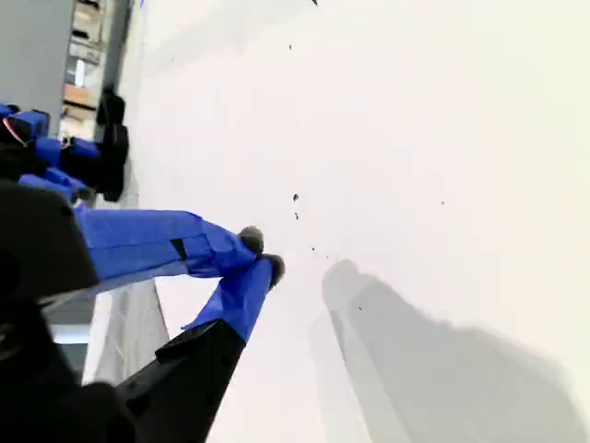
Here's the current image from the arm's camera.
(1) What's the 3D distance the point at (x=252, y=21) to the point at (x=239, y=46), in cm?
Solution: About 2.1 centimetres.
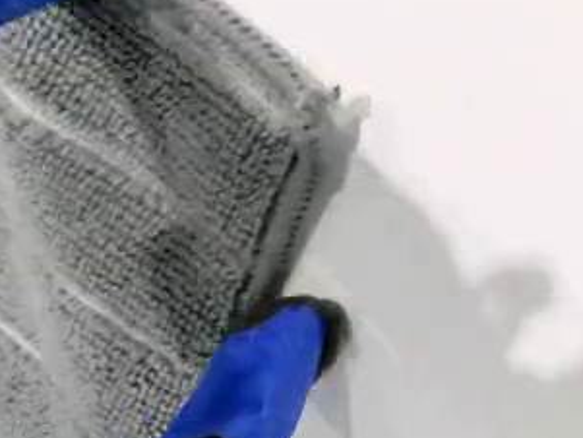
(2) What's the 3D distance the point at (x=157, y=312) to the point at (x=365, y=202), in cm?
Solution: About 4.7 centimetres.
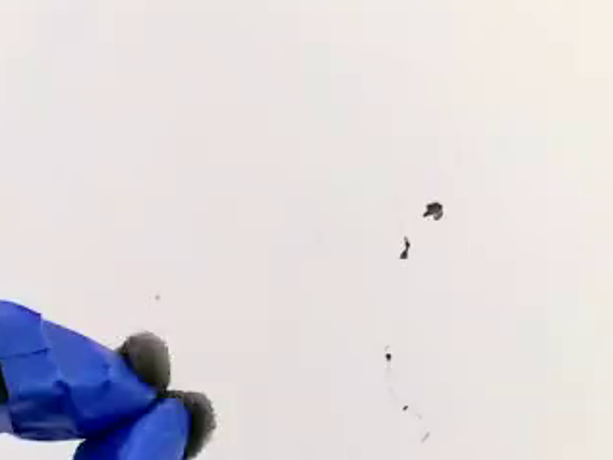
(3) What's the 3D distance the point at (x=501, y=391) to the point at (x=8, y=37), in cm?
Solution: About 22.3 centimetres.
